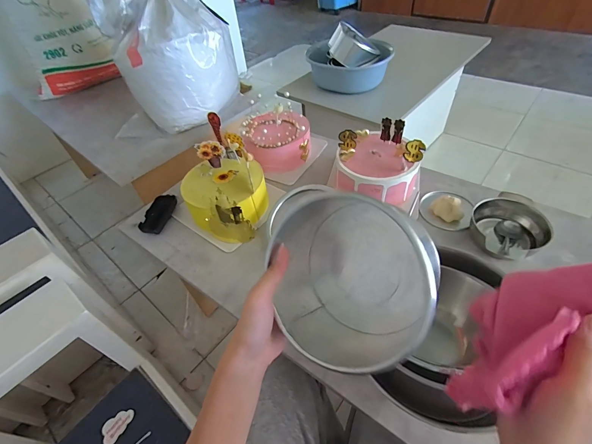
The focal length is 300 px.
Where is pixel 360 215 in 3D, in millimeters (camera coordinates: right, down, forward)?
(69, -7, 319)

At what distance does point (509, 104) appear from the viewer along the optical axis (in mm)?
1811

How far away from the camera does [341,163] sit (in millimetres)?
637

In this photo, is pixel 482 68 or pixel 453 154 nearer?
pixel 453 154

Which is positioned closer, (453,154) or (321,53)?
(321,53)

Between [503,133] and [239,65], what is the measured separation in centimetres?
184.0

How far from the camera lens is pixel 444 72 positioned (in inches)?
57.06

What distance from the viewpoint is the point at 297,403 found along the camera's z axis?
0.525 meters

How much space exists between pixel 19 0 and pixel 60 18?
0.133 m

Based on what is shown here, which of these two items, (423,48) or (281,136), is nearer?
(281,136)

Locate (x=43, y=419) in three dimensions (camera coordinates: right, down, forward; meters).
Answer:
(-0.756, 0.592, 0.893)

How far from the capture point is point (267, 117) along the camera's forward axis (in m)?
0.820

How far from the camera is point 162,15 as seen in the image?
33.93 inches

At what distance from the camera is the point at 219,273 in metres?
0.590

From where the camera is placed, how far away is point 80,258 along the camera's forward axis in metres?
1.252

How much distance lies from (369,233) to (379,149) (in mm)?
401

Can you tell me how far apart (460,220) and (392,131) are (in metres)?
0.239

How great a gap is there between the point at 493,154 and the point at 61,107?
194.9 cm

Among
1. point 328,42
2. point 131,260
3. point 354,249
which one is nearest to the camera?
point 354,249

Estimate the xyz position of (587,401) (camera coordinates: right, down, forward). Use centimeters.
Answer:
(19.1, 11.8, 19.6)

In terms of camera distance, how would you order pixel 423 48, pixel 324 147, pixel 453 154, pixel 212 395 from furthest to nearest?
pixel 453 154
pixel 423 48
pixel 324 147
pixel 212 395

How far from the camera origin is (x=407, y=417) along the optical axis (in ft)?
1.351

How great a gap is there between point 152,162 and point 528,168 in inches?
61.21
